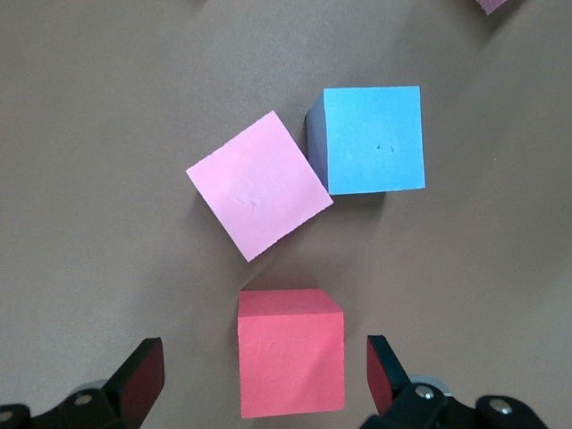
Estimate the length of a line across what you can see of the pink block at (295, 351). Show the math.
Physical size: about 6.1 cm
Endpoints: (240, 354), (343, 350)
Size in pixels = sqrt((343 - 240)^2 + (354 - 350)^2) = 103 px
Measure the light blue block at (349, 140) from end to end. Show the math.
Physical size: about 7.2 cm
Endpoints: (308, 143), (421, 136)
Size in pixels = sqrt((421 - 308)^2 + (143 - 136)^2) = 113 px
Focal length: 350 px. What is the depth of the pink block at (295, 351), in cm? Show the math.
Depth = focal length * physical size / size in pixels = 350 * 6.1 / 103 = 20.7 cm
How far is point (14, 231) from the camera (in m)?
0.233
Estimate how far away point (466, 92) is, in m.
0.268
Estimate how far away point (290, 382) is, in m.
0.201
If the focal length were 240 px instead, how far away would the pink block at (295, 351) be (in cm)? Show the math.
Depth = focal length * physical size / size in pixels = 240 * 6.1 / 103 = 14.2 cm
